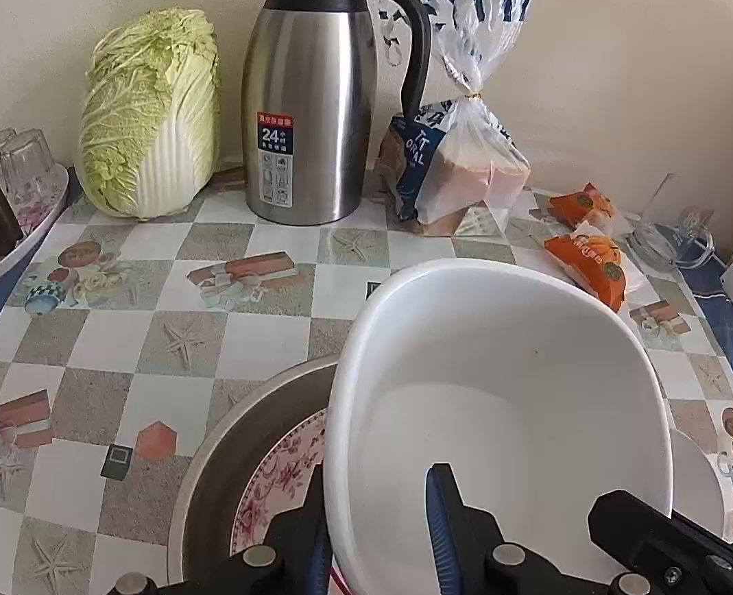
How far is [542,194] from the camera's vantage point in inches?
20.49

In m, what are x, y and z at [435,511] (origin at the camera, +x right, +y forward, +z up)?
(0.017, 0.092, -0.052)

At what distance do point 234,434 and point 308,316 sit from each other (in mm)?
142

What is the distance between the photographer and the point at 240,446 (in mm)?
191

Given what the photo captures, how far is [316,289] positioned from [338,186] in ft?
0.37

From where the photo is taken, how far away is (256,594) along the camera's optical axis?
2.39 inches

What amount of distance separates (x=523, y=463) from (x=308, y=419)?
0.11 meters

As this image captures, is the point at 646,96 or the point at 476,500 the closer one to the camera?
the point at 476,500

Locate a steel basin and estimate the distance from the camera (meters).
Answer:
(216, 446), 0.186 meters

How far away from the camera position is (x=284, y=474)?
194 mm

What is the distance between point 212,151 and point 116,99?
0.401 feet

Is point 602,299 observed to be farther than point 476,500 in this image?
Yes

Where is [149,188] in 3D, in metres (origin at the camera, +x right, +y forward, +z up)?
(-0.197, 0.342, 0.107)

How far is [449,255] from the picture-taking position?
399mm

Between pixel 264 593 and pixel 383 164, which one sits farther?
pixel 383 164

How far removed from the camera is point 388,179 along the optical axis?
428 mm

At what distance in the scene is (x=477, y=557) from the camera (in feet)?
0.23

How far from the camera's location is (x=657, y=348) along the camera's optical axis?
35.5 centimetres
